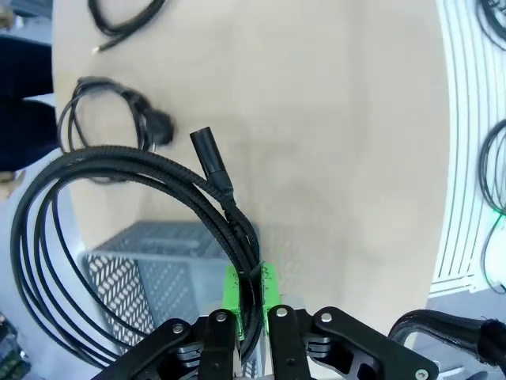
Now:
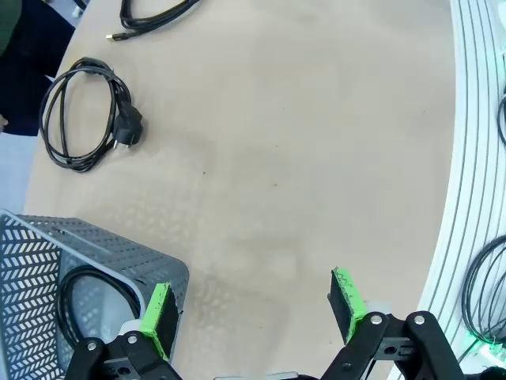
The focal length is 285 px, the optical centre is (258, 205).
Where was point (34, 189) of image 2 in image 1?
[84, 215]
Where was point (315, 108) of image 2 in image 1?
[319, 58]
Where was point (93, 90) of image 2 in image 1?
[105, 107]
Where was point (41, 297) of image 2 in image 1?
[132, 303]
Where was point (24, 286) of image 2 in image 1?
[120, 302]
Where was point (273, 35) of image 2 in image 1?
[257, 0]
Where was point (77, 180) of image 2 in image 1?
[125, 190]
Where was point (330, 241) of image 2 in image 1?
[364, 165]
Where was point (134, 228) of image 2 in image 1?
hidden
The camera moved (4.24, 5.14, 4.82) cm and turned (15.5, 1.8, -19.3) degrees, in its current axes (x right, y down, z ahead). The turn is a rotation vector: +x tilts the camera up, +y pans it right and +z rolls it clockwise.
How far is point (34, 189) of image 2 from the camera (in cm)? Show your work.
Match in image 1: (84, 215)
Lens distortion: too large to triangulate
Estimated depth ~ 35.9 cm
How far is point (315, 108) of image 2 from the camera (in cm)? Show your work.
Match in image 1: (319, 58)
Lens distortion: too large to triangulate
Estimated depth ~ 31.3 cm
